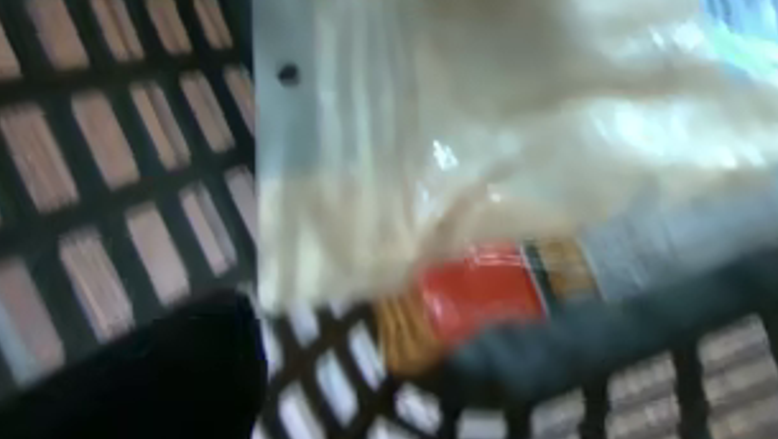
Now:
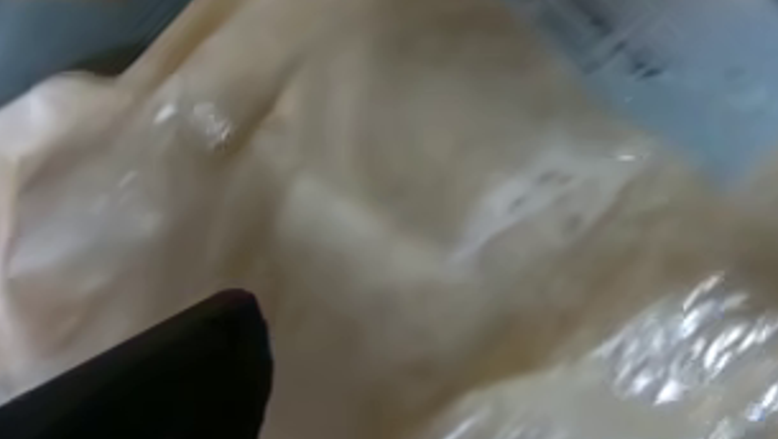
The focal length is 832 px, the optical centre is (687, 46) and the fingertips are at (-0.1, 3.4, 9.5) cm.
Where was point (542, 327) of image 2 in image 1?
[638, 90]
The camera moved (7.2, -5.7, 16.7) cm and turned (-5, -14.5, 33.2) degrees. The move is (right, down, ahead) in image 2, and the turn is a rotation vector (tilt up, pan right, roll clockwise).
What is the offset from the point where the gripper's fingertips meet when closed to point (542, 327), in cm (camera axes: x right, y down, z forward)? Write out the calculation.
In image 1: (638, 90)
Lens distortion: small
With the camera's turn undone = (638, 90) rotated by (5, 14.5, -33.2) degrees = (851, -19)
Shift in y = -19 - 327 = -346 px
Pixels from centre = -19 - 46 = -65 px
Depth = (focal length · move down - pixels from centre · move ahead) / shift = (832 · (-5.7) - (-65) · 16.7) / (-346) = (-4742.4 - (-1085.5)) / (-346) = -3656.9 / (-346) = 10.6 cm
Right of the camera = (x - centre x) · depth / focal length = (542 - 687) · 10.6 / 832 = -1.8 cm
Down from the camera = (y - centre y) · depth / focal length = (327 - 46) · 10.6 / 832 = 3.6 cm
From the fingertips = (right, down, depth) - fingertips = (-1.8, 3.6, 10.6) - (-0.1, 3.4, 9.5) = (-1.7, 0.2, 1.1) cm
Between the fingers? maybe
